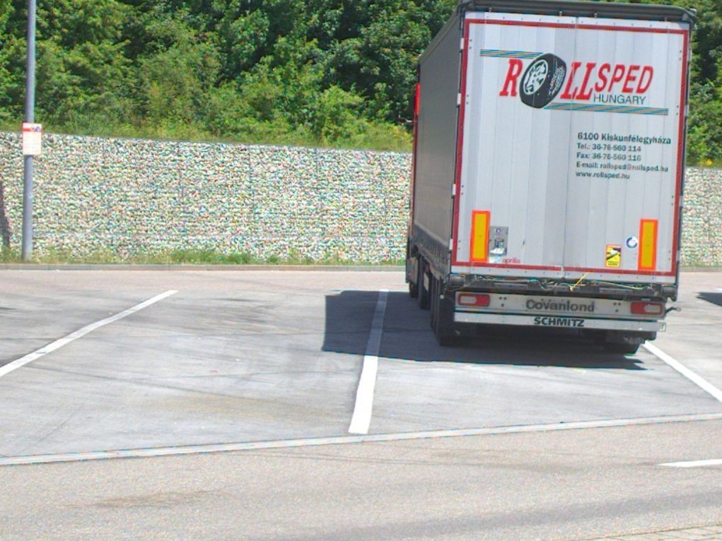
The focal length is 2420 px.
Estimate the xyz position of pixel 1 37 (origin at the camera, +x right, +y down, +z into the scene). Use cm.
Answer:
(-755, -488, 5118)

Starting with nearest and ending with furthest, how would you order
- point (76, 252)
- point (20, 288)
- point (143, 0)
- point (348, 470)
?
point (348, 470), point (20, 288), point (76, 252), point (143, 0)

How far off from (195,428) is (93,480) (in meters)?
3.93

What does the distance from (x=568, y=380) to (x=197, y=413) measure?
19.7 ft

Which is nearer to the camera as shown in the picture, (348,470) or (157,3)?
(348,470)

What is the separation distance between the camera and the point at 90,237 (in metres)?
49.6

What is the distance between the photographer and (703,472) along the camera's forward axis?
1601 centimetres

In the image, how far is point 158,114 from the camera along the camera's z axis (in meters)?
53.8

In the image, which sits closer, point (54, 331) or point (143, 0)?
point (54, 331)

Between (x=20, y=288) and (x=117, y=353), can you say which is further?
(x=20, y=288)

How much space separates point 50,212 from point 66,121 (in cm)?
378

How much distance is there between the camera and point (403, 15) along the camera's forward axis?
59824 mm

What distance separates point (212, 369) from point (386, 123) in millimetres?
34555

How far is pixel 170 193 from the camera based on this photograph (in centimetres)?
5118

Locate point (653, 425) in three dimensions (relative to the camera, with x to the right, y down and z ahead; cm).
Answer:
(247, 130, 2041)

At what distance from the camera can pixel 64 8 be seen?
52.8 m

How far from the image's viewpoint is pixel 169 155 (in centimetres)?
5136

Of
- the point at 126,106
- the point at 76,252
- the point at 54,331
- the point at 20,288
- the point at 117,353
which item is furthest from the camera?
the point at 126,106

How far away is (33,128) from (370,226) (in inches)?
364

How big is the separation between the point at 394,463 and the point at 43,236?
33130 millimetres

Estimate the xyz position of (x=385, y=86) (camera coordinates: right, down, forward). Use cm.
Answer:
(60, -451, 5967)

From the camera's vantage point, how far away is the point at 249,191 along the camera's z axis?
52693mm

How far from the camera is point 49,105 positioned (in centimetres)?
5226
